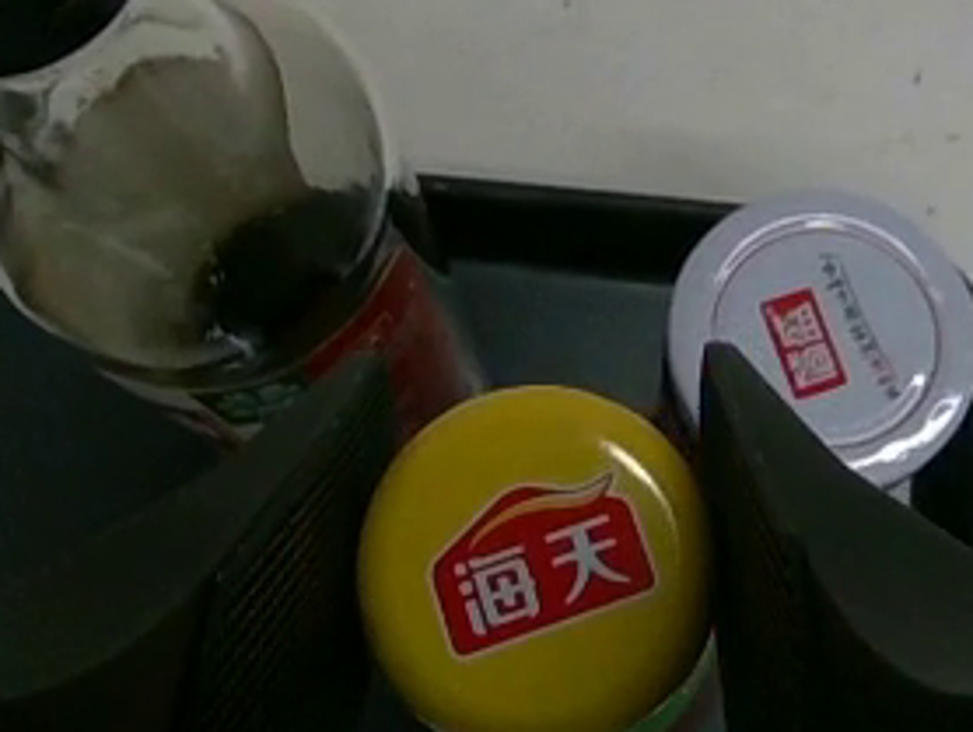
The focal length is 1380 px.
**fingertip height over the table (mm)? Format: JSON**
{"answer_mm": 213}

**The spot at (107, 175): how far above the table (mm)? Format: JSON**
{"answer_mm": 198}

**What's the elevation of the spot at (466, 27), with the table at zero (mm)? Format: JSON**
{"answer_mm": 0}

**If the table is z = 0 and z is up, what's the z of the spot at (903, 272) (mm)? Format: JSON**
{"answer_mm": 96}

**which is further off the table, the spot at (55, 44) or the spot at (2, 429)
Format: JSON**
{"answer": "spot at (55, 44)"}

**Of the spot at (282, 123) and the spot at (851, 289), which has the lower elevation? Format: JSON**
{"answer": "spot at (851, 289)"}

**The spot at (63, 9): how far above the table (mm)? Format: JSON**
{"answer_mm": 238}

